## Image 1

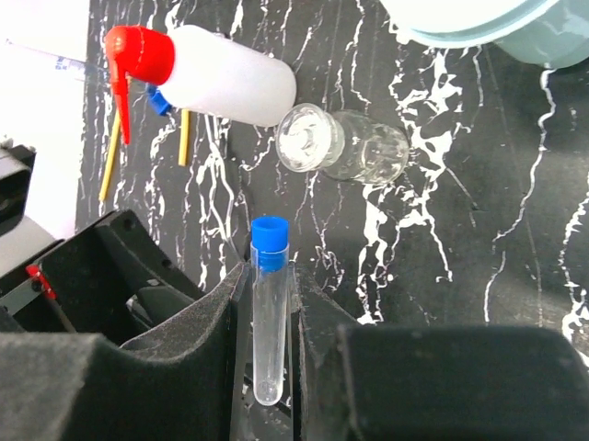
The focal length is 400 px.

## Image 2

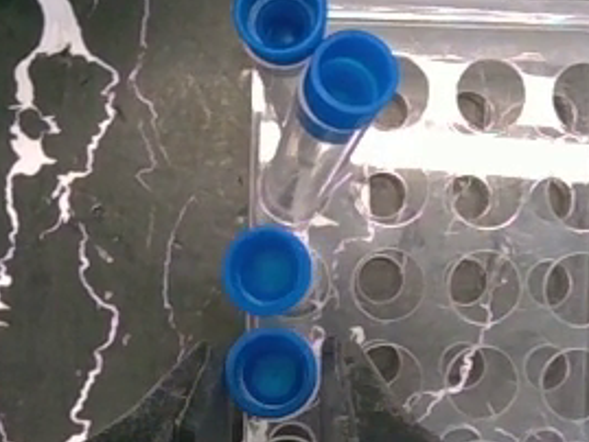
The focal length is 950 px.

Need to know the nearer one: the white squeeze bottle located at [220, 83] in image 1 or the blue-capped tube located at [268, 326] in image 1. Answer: The blue-capped tube
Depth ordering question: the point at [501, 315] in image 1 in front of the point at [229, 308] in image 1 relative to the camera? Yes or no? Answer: No
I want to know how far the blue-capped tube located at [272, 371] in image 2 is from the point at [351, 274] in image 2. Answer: 8.4 centimeters
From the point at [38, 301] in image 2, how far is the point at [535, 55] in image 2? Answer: 12.8 centimeters
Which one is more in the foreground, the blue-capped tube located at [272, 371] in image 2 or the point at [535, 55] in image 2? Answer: The blue-capped tube located at [272, 371] in image 2
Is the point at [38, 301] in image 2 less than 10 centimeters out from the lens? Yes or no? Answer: No
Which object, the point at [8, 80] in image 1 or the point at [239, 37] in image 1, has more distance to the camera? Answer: The point at [8, 80] in image 1
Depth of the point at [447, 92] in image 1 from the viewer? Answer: 25.8 centimeters
